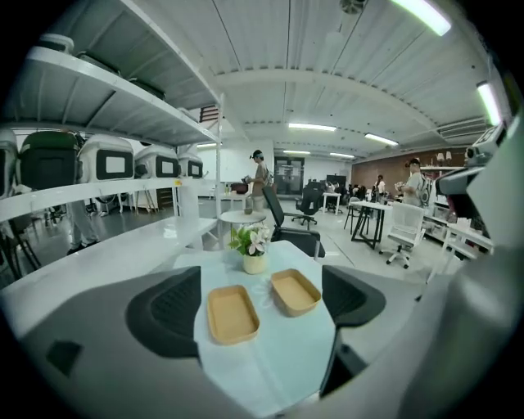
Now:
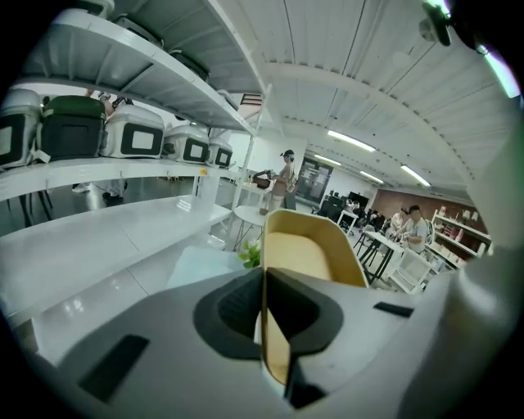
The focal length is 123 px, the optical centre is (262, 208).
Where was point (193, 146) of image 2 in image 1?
[163, 162]
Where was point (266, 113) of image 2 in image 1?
[226, 122]
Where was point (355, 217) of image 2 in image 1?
[338, 195]
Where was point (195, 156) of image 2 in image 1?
[167, 172]
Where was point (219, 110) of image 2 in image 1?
[180, 125]
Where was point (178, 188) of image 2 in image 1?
[160, 216]
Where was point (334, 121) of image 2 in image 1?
[291, 114]
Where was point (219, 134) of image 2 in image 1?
[186, 150]
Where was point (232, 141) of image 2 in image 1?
[202, 160]
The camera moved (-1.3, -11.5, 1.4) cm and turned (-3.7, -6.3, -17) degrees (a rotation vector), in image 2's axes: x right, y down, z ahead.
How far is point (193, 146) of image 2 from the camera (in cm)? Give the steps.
Match in image 1: (163, 162)
Lens distortion: too large to triangulate
Estimated depth ≈ 70.4 cm
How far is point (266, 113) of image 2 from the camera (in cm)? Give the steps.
Match in image 1: (226, 122)
Lens distortion: too large to triangulate
Estimated depth ≈ 327.6 cm
